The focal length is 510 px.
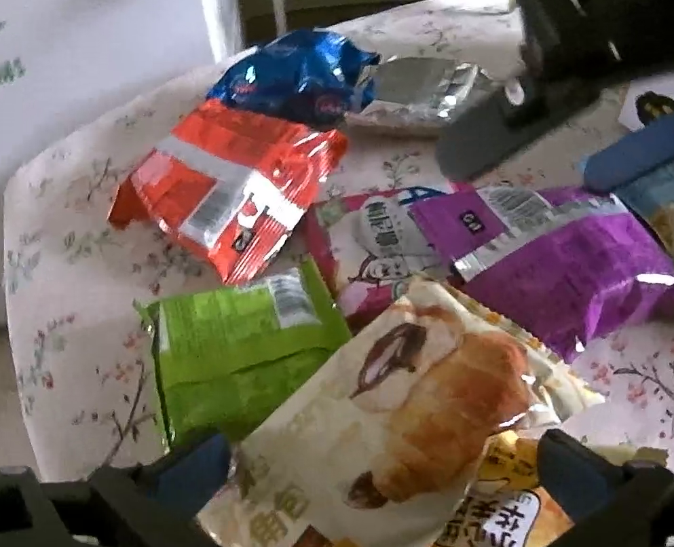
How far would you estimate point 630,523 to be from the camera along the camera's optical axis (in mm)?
64

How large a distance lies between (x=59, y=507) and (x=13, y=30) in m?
0.368

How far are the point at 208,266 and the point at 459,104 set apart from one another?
0.522ft

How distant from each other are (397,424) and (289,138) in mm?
154

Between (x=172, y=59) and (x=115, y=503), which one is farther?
(x=172, y=59)

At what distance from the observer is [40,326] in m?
0.222

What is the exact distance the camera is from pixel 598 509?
0.070 metres

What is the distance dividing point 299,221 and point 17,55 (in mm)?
283

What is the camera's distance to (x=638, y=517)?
0.214 feet

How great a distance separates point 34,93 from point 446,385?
39.1 cm

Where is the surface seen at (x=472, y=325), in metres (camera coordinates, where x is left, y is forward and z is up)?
(-0.036, 0.132, -0.014)

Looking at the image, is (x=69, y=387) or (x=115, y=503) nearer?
(x=115, y=503)

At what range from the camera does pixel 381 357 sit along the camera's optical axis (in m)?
0.134

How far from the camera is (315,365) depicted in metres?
0.181

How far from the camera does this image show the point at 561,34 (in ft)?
0.266

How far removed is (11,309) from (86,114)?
0.204 meters

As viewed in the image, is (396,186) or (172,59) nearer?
(396,186)

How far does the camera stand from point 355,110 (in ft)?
0.873

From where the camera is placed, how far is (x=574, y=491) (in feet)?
0.339

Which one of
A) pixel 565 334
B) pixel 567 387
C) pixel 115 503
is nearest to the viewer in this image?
pixel 115 503

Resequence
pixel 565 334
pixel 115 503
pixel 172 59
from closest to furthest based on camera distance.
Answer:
pixel 115 503, pixel 565 334, pixel 172 59

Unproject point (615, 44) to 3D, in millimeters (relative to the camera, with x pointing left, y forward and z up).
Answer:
(-54, 83, 47)

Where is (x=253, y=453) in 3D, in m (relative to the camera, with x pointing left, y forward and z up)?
(0.024, 0.133, -0.049)
